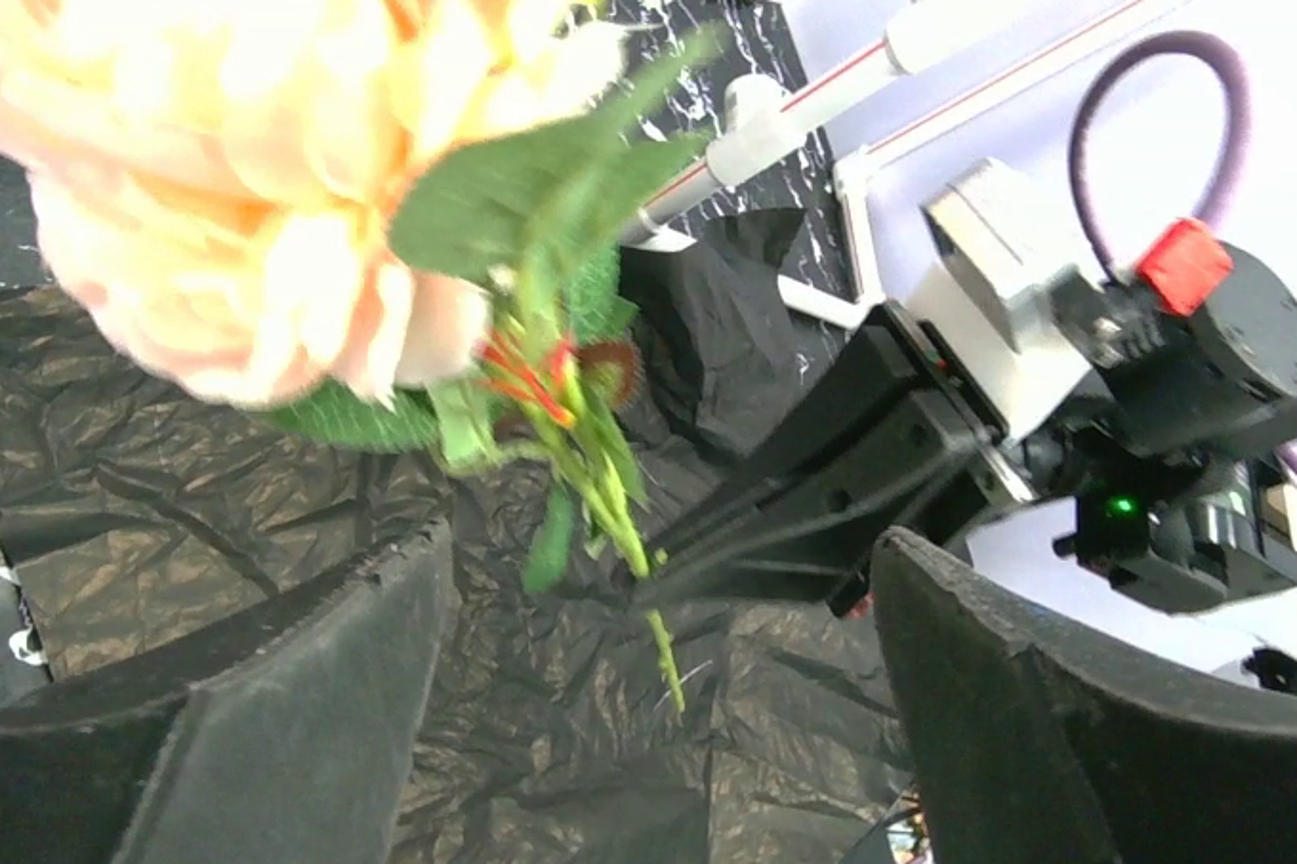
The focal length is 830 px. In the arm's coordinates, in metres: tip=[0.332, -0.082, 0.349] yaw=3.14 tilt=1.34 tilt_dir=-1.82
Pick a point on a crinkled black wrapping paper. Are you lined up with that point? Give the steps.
Crinkled black wrapping paper: pixel (170, 512)
Going straight down, the gripper lands at: (140, 658)
Offset right in the image ≈ -0.001 m
Offset up in the image ≈ 0.067 m
Image right, in the arm's axes = (cos(yaw), sin(yaw)) = (cos(3.14), sin(3.14)) = (-1.000, 0.002)
Image up, in the arm's axes = (-sin(yaw), cos(yaw)) = (-0.002, -1.000)
Move = offset right · image right + offset up · image up = -0.001 · (-1.000, 0.002) + 0.067 · (-0.002, -1.000) = (0.001, -0.067) m
Target = tip + move = (0.332, -0.082) + (0.001, -0.067) = (0.333, -0.149) m
Distance to move = √(0.001² + (-0.067)²) = 0.067 m
Lined up (within 0.02 m)? 0.067 ≥ 0.02, so no
